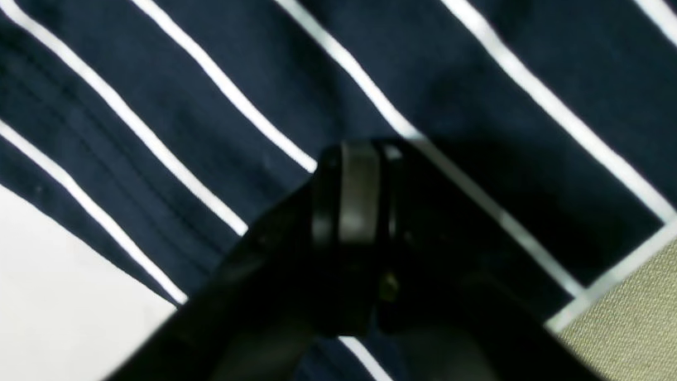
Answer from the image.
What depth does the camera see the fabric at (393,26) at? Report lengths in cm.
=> roughly 11.5 cm
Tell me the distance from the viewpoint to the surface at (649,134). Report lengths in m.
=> roughly 0.108 m
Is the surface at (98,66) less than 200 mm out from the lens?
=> yes
